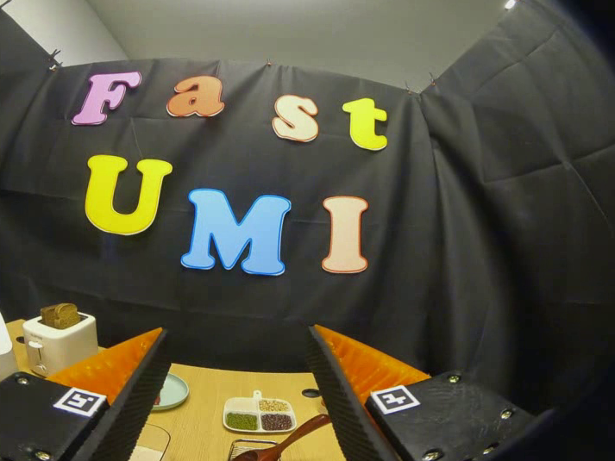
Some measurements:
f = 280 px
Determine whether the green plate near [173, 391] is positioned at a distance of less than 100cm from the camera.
yes
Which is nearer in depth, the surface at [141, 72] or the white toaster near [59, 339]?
white toaster near [59, 339]
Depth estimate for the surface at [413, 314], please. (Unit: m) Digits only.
0.879
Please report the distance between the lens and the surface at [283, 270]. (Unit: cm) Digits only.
90.3
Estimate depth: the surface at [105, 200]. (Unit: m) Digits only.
0.771
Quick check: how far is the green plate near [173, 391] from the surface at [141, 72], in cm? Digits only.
135.2
